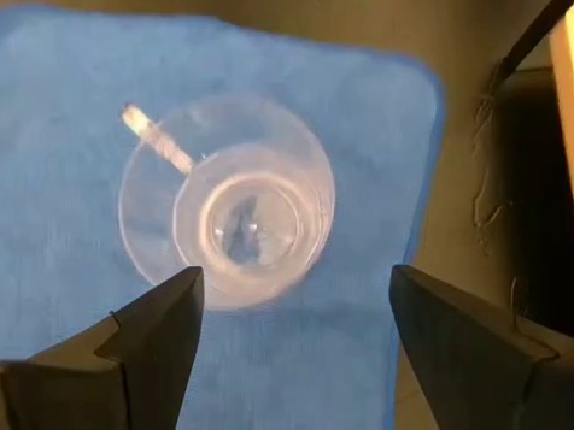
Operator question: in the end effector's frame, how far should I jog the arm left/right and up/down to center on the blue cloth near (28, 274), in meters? 0.147 m left and 0.058 m down
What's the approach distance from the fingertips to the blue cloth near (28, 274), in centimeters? 10.5 cm
